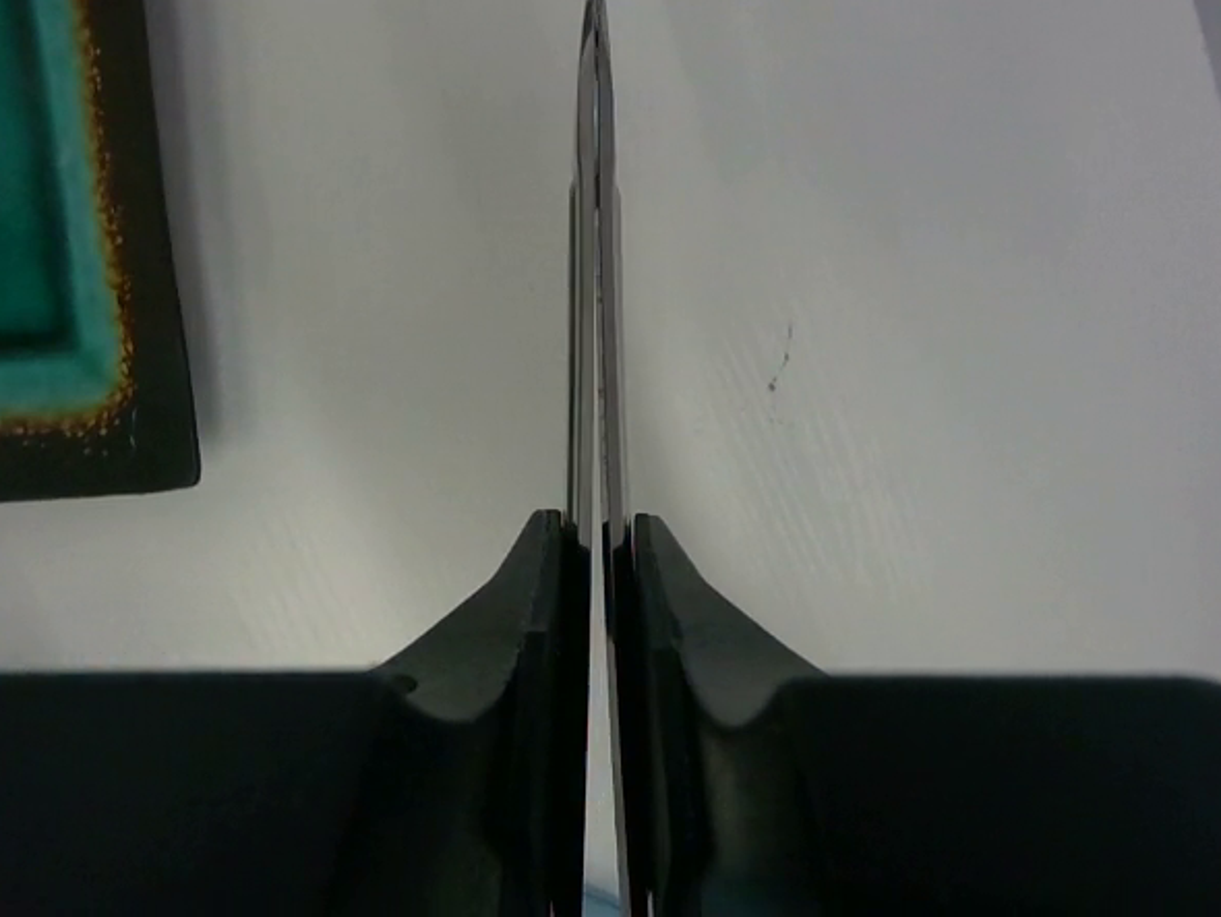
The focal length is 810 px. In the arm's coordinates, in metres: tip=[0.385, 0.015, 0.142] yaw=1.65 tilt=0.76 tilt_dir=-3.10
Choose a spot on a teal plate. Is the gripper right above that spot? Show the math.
Teal plate: at (67, 398)
Spot straight below the gripper: (591, 445)
Error right in the picture ≈ -0.163 m
Error up in the picture ≈ 0.019 m
Picture right, in the arm's axes = (cos(yaw), sin(yaw)) = (cos(1.65), sin(1.65)) = (-0.079, 0.997)
Picture up, in the arm's axes = (-sin(yaw), cos(yaw)) = (-0.997, -0.079)
Move = error right × picture right + error up × picture up = -0.163 × (-0.079, 0.997) + 0.019 × (-0.997, -0.079) = (-0.006, -0.164) m
New position = tip + move = (0.385, 0.015) + (-0.006, -0.164) = (0.379, -0.149) m
Length of the move = √((-0.006)² + (-0.164)²) = 0.164 m
Lined up (within 0.02 m)? 0.164 ≥ 0.02, so no
